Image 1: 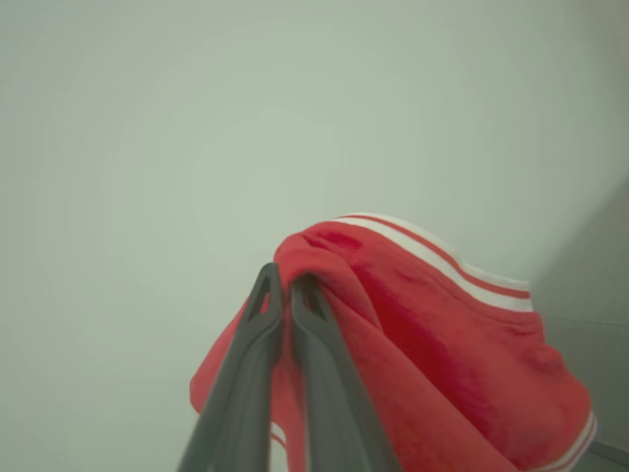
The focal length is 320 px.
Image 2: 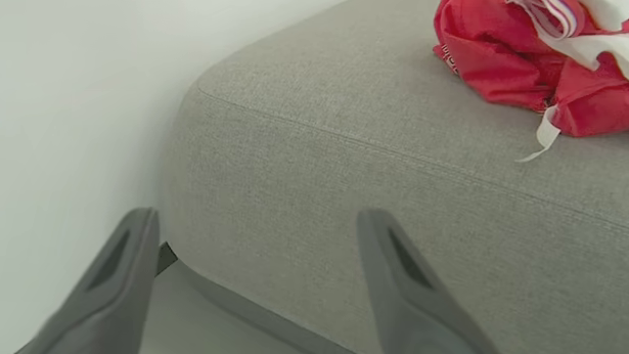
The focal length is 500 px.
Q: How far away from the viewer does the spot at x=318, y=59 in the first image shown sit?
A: about 47.8 cm
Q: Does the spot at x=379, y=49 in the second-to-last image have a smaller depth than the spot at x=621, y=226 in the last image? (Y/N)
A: N
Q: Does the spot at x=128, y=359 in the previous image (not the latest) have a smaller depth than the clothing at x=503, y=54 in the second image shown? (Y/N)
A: Y
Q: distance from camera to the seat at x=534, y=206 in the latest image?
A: about 38.8 cm
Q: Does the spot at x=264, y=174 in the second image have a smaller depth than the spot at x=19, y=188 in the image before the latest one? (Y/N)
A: N
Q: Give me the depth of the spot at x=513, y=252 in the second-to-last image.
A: about 64.5 cm
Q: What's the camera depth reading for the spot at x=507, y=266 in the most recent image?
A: about 39.6 cm
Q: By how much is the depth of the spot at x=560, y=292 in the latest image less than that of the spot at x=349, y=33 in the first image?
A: 11.5 cm
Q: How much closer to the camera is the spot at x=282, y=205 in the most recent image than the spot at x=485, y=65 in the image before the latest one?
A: 15.4 cm
